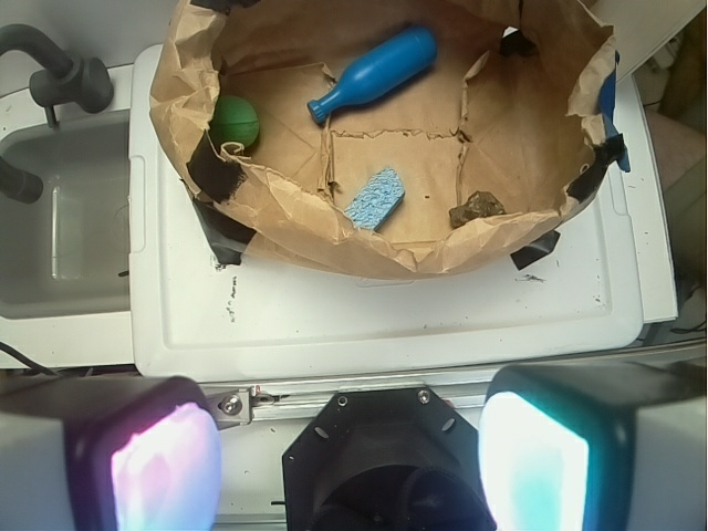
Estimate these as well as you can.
In the real scene, the paper bag seen at (276, 227) and the rock seen at (476, 208) are separated by 16.9 cm, point to point.
Between the paper bag seen at (276, 227) and the rock seen at (476, 208), the more distant from the lens is the rock.
Of the two, the surface at (387, 96) and the surface at (58, 245), the farther is the surface at (58, 245).
The estimated depth of the surface at (321, 367) from the camera is 29.0 cm.
The surface at (596, 217) sits 29.4 cm from the camera.
The z-distance from the camera to the surface at (69, 90) is 30.4 cm.
The distance between the camera and the surface at (543, 72) comes out to 26.8 cm.
